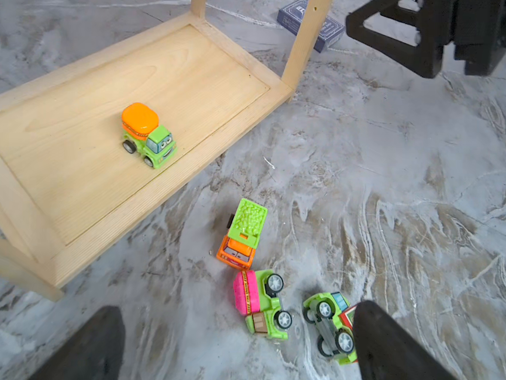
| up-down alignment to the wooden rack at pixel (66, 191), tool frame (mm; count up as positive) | -47 |
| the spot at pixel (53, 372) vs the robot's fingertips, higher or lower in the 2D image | lower |
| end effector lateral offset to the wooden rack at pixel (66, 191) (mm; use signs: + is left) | 141 |
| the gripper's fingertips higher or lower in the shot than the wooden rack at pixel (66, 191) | lower |
